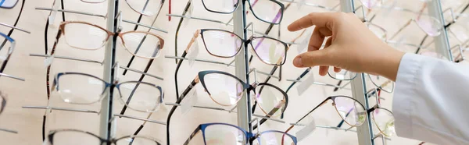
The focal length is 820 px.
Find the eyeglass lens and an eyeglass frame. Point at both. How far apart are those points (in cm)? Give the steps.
Eyeglass lens: pixel (80, 89), depth ≈ 100.3 cm
Eyeglass frame: pixel (109, 33), depth ≈ 105.6 cm
Difference in the image plane ≈ 7.5 cm
Depth difference = 105.6 − 100.3 = 5.3 cm
Total distance = √(difference in the image plane² + depth difference²) = √(7.5² + 5.3²) = 9.2 cm
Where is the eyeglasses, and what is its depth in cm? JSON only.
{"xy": [101, 37], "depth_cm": 105.7}
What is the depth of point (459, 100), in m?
0.857
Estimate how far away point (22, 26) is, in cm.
117.2
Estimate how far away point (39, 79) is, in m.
1.141
